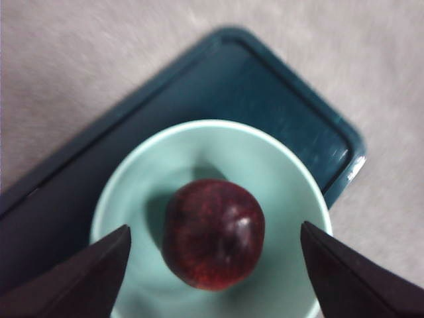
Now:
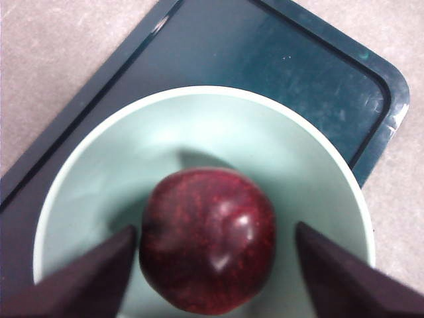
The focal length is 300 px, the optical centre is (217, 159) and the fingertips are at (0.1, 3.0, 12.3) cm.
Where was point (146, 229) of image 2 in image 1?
[174, 219]
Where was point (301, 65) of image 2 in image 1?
[291, 117]
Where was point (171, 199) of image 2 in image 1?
[198, 197]
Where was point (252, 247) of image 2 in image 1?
[251, 240]
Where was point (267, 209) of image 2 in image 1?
[262, 215]
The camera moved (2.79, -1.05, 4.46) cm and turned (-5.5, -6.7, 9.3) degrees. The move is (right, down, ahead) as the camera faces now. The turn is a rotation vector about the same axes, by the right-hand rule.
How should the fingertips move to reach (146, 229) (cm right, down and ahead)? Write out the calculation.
Same point in image 1: (174, 219)
Lens distortion: small
With the camera's turn undone = (174, 219) rotated by (5.5, 6.7, -9.3) degrees = (217, 192)
Disparity in x = 217 - 146 = 71 px
Pixels from centre = 217 - 217 = 0 px
Depth = (focal length * move right - pixels from centre * move ahead) / disparity = (300 * 2.79 - 0 * 4.46) / 71 = (837 - 0) / 71 = 837 / 71 = 11.8 cm
Right of the camera = (x - centre x) * depth / focal length = (146 - 217) * 11.8 / 300 = -2.8 cm
Down from the camera = (y - centre y) * depth / focal length = (229 - 159) * 11.8 / 300 = 2.8 cm
From the fingertips = (right, down, depth) - fingertips = (-2.8, 2.8, 11.8) - (0.1, 3.0, 12.3) = (-2.9, -0.2, -0.5) cm
If I closed now, would that point be between the fingertips? maybe
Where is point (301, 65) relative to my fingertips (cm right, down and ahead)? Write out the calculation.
Same point in image 1: (291, 117)
Lens distortion: small
With the camera's turn undone = (291, 117) rotated by (5.5, 6.7, -9.3) degrees = (321, 70)
Disparity in x = 321 - 301 = 20 px
Pixels from centre = 321 - 217 = 104 px
Depth = (focal length * move right - pixels from centre * move ahead) / disparity = (300 * 2.79 - 104 * 4.46) / 20 = (837 - 463.84) / 20 = 373.16 / 20 = 18.7 cm
Right of the camera = (x - centre x) * depth / focal length = (301 - 217) * 18.7 / 300 = 5.2 cm
Down from the camera = (y - centre y) * depth / focal length = (65 - 159) * 18.7 / 300 = -5.9 cm
From the fingertips = (right, down, depth) - fingertips = (5.2, -5.9, 18.7) - (0.1, 3.0, 12.3) = (5.1, -8.9, 6.4) cm
If I closed now, would that point be between the fingertips? no
